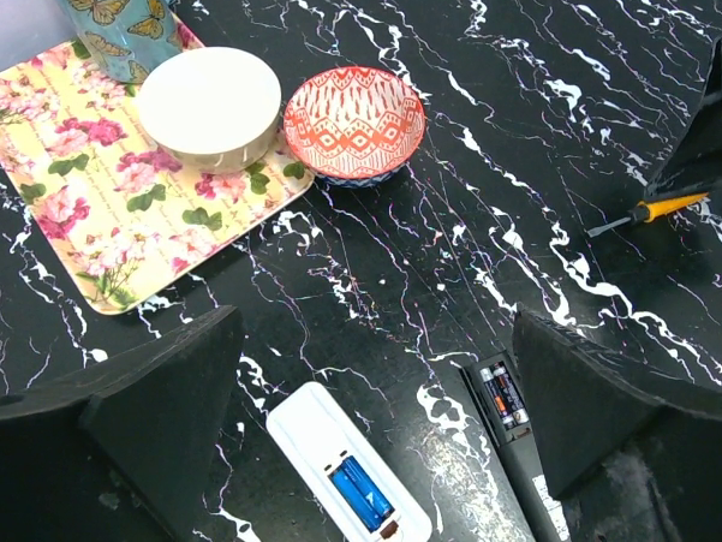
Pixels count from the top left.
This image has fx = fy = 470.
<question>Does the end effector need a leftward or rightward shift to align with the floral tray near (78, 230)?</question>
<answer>left</answer>
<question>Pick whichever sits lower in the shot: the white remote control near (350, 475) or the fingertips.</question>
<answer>the white remote control near (350, 475)</answer>
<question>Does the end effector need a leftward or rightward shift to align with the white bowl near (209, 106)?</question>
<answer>left</answer>
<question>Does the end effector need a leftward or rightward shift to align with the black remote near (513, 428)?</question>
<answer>right</answer>
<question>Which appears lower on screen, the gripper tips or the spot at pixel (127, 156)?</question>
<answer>the gripper tips</answer>
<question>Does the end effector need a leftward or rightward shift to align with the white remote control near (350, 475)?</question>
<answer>left</answer>
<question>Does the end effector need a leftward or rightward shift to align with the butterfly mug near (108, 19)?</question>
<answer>left</answer>
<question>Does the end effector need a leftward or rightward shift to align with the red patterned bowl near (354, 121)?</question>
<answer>left</answer>
